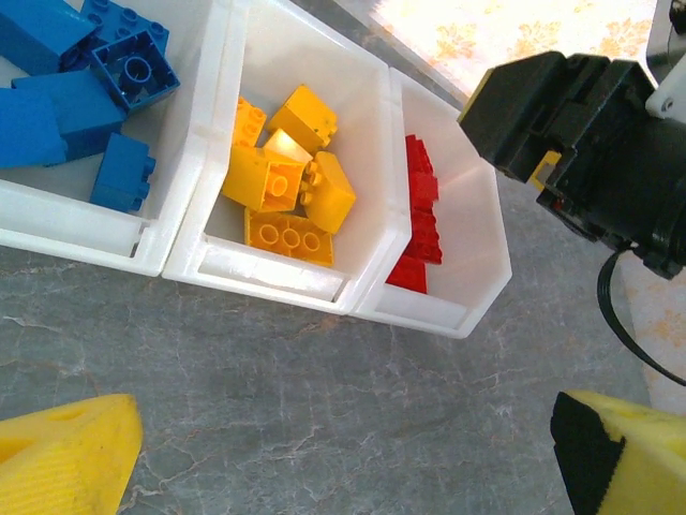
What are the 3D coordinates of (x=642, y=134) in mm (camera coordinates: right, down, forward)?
(138, -56, 189)

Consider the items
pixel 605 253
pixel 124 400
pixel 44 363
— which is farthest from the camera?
pixel 605 253

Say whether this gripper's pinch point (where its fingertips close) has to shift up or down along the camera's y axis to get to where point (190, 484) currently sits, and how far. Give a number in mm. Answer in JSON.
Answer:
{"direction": "down", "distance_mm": 83}

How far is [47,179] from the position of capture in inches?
8.71

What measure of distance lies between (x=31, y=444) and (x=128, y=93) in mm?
213

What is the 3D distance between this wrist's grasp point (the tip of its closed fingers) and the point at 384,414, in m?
0.23

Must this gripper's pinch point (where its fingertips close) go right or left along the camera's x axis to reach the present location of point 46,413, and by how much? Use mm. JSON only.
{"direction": "left", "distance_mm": 58}

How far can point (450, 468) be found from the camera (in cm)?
32.9

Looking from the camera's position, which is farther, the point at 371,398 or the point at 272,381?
the point at 371,398

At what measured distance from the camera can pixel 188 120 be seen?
19.8 cm

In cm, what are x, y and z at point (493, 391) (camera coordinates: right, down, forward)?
(14.5, 12.3, 39.1)

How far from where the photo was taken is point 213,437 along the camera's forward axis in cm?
23.3

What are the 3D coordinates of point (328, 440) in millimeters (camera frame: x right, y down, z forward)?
(-6, 119, 274)

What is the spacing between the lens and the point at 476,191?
36.1 centimetres

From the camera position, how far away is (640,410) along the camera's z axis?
0.08 meters

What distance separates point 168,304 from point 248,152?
100mm

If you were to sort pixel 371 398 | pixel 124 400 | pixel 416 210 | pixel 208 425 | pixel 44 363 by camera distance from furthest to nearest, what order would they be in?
pixel 416 210
pixel 371 398
pixel 208 425
pixel 44 363
pixel 124 400

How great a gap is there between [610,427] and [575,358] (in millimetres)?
499

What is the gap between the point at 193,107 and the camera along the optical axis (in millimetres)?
199

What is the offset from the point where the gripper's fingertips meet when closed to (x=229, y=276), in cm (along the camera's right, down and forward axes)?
(-6.0, -2.5, 13.5)

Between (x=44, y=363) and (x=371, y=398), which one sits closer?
(x=44, y=363)

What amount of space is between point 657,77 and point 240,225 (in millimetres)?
243

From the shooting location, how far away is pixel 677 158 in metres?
0.18

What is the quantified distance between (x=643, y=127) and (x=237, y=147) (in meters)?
0.21

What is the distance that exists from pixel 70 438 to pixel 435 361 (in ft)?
1.04

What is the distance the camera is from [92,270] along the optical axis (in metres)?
0.22

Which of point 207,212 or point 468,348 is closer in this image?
point 207,212
